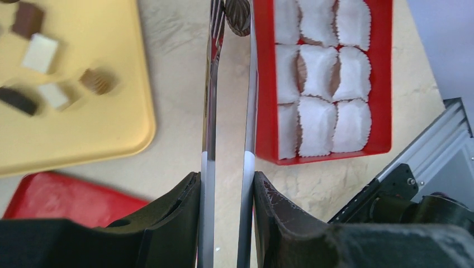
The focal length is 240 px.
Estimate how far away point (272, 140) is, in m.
0.299
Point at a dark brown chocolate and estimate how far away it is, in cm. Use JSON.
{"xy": [30, 14], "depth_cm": 23.3}
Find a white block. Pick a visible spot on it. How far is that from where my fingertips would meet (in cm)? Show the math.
Where the fingertips would meet: at (227, 177), depth ≈ 14.8 cm
White block: at (38, 58), depth ≈ 24.1 cm
Forward = object depth − fingertip depth = 24.1 − 14.8 = 9.3 cm
Right of the fingertips ≈ -19.7 cm
Down from the fingertips ≈ -10.3 cm
Total distance = √(forward² + right² + down²) = √(9.3² + (-19.7)² + (-10.3)²) = 24.1 cm
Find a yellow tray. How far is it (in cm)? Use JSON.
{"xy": [103, 129], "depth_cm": 27.9}
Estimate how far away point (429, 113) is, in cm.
48.0
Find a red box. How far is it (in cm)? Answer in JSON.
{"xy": [379, 53], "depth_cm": 36.8}
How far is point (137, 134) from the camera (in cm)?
29.2
